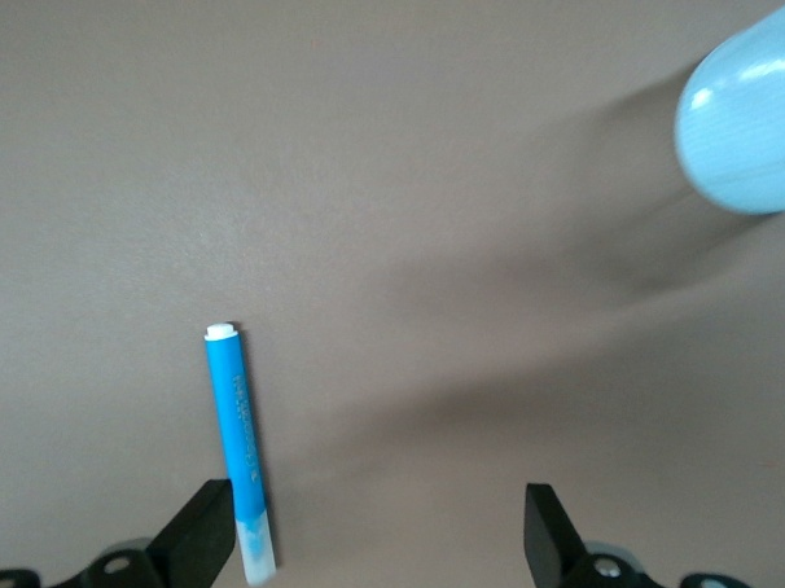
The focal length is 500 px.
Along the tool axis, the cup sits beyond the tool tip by 2.2cm.
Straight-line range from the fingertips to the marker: 11.2cm.
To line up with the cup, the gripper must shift right.
